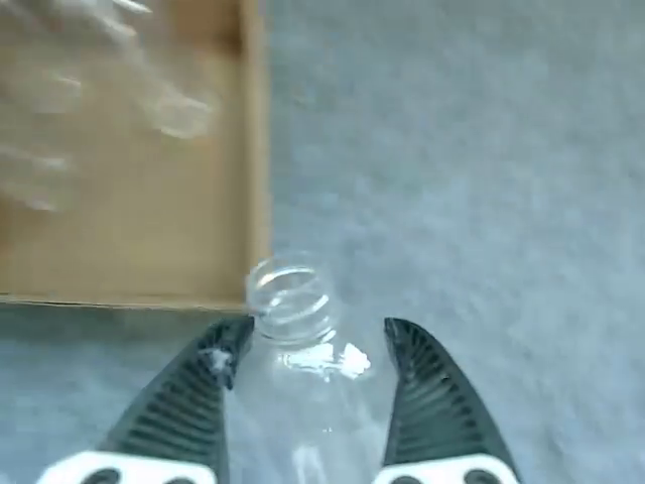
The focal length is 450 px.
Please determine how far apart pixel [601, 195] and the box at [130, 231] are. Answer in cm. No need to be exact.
roughly 27 cm
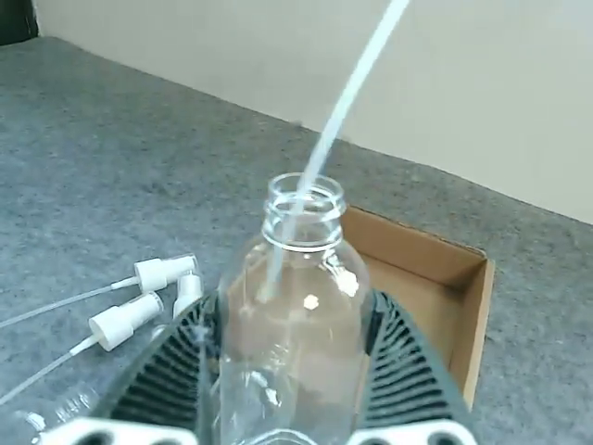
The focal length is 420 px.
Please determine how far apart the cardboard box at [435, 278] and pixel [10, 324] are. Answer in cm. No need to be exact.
roughly 30 cm
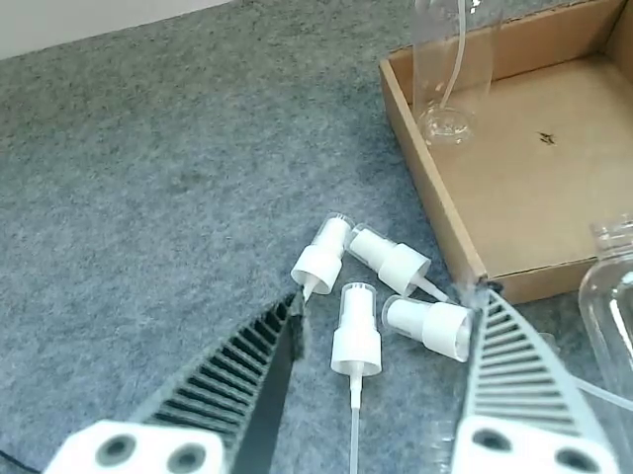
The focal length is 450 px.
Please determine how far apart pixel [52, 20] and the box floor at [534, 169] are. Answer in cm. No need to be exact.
roughly 42 cm
